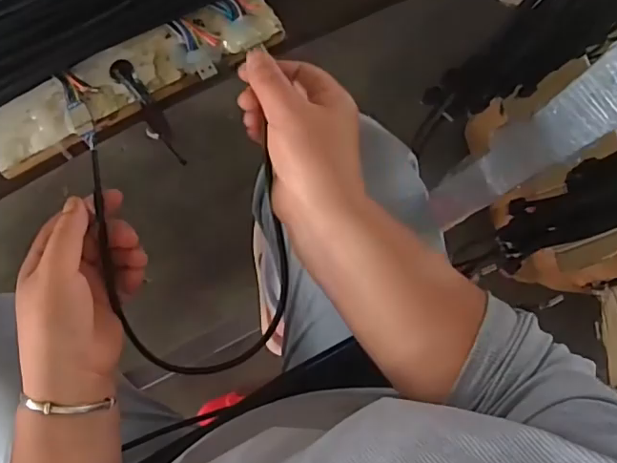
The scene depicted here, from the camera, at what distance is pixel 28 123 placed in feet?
1.243

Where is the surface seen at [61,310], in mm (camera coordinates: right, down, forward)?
(-147, 48, 328)

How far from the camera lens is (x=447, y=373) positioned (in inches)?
14.59

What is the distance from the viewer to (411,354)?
0.376 m

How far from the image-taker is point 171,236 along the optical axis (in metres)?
1.085

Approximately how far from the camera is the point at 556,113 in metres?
0.405

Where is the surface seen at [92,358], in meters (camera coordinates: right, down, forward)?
(-0.131, 0.079, 0.339)

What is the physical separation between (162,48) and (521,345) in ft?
1.051

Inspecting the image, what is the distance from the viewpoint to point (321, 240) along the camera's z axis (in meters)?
0.373

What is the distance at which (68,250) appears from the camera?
342mm

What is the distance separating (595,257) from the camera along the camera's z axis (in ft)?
2.448

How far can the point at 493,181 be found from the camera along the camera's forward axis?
541 mm

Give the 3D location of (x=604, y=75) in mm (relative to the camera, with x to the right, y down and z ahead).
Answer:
(195, -96, 333)
